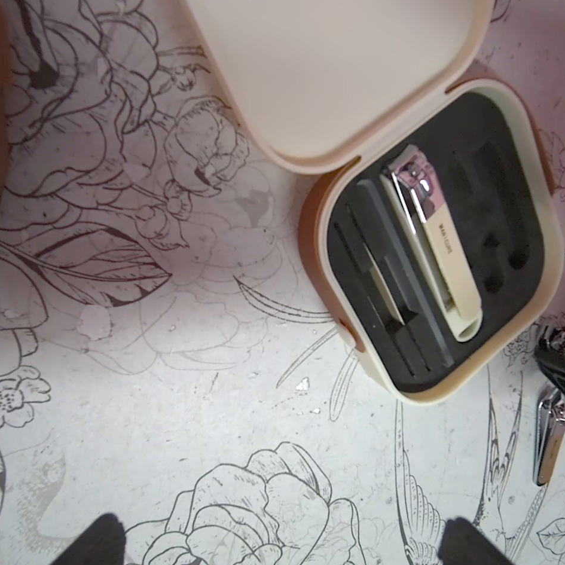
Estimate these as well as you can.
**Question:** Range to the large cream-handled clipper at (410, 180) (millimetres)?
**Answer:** Somewhere near 158 millimetres.

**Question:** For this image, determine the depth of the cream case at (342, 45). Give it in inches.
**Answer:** 6.0 inches, roughly.

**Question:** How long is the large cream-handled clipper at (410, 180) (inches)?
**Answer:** Maybe 3.3 inches.

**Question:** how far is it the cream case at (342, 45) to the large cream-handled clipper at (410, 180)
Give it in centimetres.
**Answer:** Roughly 5.4 centimetres.

